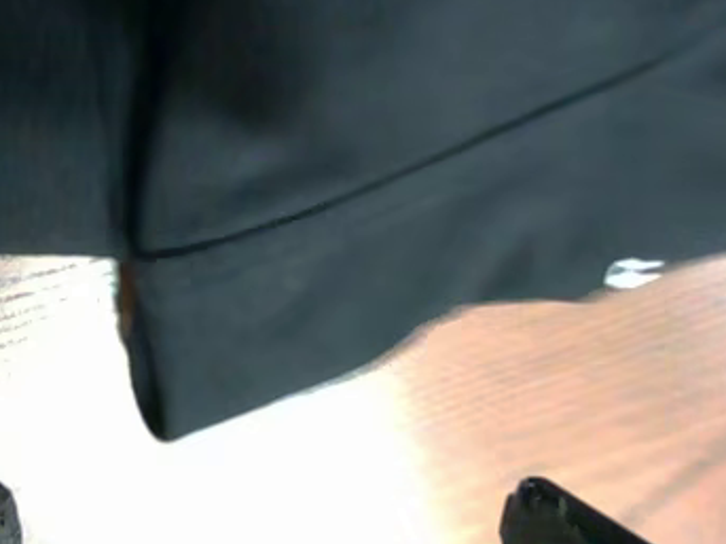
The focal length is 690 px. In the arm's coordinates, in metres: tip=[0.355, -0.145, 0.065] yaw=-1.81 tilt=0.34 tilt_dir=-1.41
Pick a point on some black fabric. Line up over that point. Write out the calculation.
Black fabric: at (373, 104)
Where the gripper would land: (171, 336)
Error right in the image ≈ 0.043 m
Error up in the image ≈ 0.050 m
Image right, in the arm's axes = (cos(yaw), sin(yaw)) = (cos(-1.81), sin(-1.81)) = (-0.237, -0.972)
Image up, in the arm's axes = (-sin(yaw), cos(yaw)) = (0.972, -0.237)
Move = error right * image right + error up * image up = 0.043 * (-0.237, -0.972) + 0.050 * (0.972, -0.237) = (0.038, -0.054) m
New position = tip + move = (0.355, -0.145) + (0.038, -0.054) = (0.393, -0.199) m
Length of the move = sqrt(0.038^2 + (-0.054)^2) = 0.066 m
Lined up already (within 0.02 m)? 0.066 >= 0.02, so no
